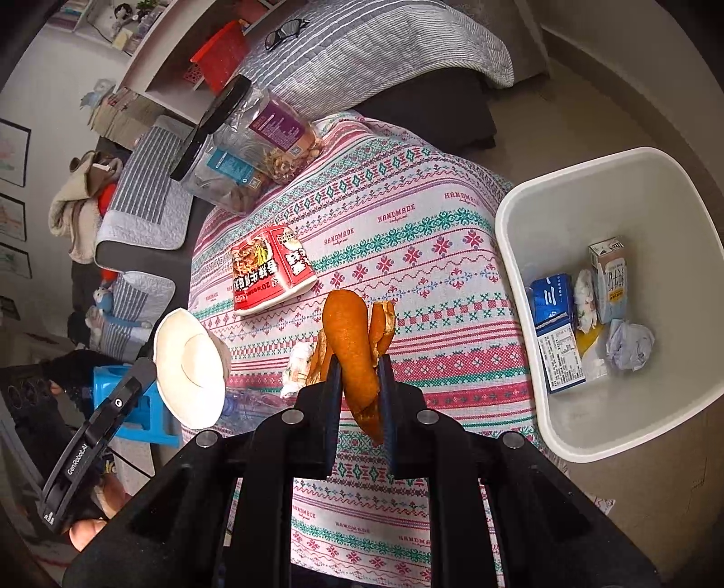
The z-distance from the camera to the small wrapper located at [297, 367] is two hundred sixty-two millimetres.
Between the orange peel located at [351, 344] and the white bin located at [521, 253], the greater distance from the camera belongs to the white bin.
The distance from point [363, 163] to the small wrapper located at [297, 367] is two hundred thirty-nine millimetres.
In the real scene, the orange peel located at [351, 344] and the white bin located at [521, 253] are separated by two hundred forty-nine millimetres, point to point.
Comparing point [393, 236] and point [165, 274], the more distant object is point [165, 274].
The picture puts point [130, 267] at a depth of seven hundred twenty-nine millimetres.
From the lens, point [153, 309] is about nine hundred sixty-four millimetres away.
